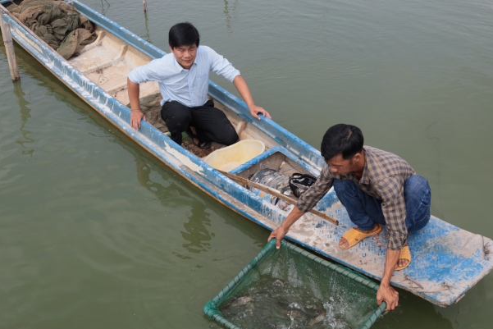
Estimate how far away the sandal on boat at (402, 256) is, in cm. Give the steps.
Edges: (406, 244), (398, 270)
Real span ~ 19.8 cm
Apparent span = sqrt((406 - 398)**2 + (270 - 244)**2) = 27 px
Focal length ~ 420 px
Distance from the camera = focal length * real span / apparent span = 420 * 19.8 / 27 = 308.0 cm
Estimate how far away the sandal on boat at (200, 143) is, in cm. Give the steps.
Edges: (185, 131), (210, 147)
Real span ~ 33.5 cm
Apparent span = sqrt((210 - 185)**2 + (147 - 131)**2) = 30 px
Distance from the camera = focal length * real span / apparent span = 420 * 33.5 / 30 = 469.0 cm
